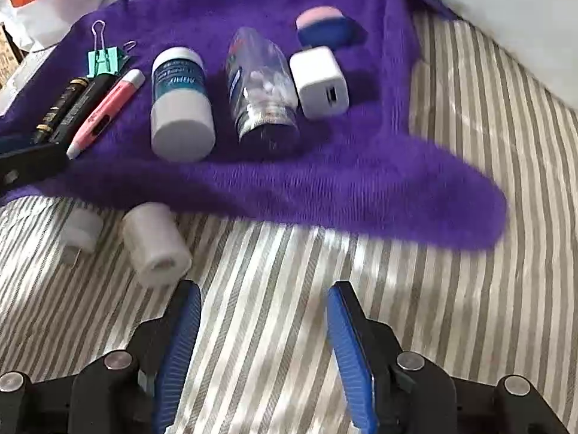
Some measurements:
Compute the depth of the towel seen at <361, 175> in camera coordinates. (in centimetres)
approximately 13.5 cm

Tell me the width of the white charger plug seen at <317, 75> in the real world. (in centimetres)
approximately 2.5 cm

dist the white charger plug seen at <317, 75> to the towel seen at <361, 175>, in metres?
approximately 0.074 m

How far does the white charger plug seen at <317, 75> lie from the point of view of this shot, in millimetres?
approximately 183 mm

